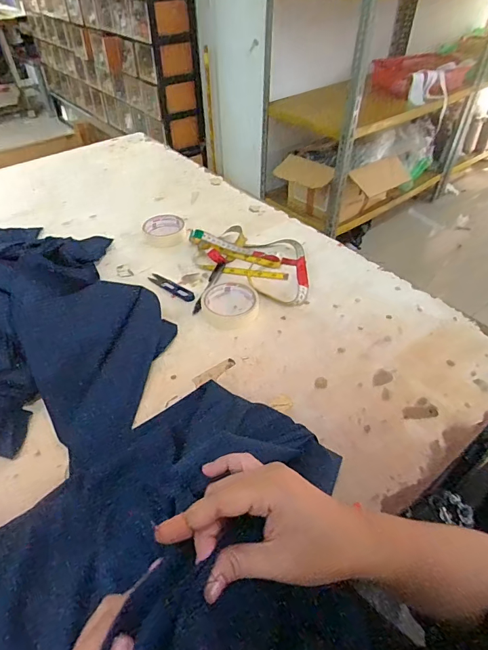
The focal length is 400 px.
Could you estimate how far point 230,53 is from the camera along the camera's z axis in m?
1.898

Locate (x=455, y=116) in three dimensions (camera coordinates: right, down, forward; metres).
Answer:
(1.219, -1.203, 2.307)

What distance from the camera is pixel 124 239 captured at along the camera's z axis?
782 mm

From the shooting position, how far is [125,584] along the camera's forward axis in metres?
0.339

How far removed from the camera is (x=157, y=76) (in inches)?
80.79

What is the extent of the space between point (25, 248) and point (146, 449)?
330mm

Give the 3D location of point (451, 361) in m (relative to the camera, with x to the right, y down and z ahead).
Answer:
(0.284, 0.050, 0.548)

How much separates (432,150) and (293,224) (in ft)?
5.639

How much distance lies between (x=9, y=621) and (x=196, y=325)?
391 mm

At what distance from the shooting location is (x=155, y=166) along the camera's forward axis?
1029 millimetres

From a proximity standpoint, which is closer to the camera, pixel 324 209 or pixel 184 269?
pixel 184 269

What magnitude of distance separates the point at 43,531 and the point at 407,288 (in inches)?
23.41

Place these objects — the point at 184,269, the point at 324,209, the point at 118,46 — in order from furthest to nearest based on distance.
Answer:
the point at 118,46 → the point at 324,209 → the point at 184,269

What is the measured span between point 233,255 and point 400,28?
2265 millimetres

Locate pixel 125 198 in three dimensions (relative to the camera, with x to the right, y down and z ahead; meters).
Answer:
(-0.270, -0.290, 0.914)

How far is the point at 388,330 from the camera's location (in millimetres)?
597

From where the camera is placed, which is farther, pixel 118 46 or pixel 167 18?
pixel 118 46

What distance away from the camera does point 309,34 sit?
1.537 meters

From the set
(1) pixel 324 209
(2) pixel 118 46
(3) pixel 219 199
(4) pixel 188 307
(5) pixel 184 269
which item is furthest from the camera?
(2) pixel 118 46

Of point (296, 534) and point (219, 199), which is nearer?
point (296, 534)

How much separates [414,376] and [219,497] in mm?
384

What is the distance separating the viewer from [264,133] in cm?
191.3

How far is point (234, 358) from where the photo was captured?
0.569 metres
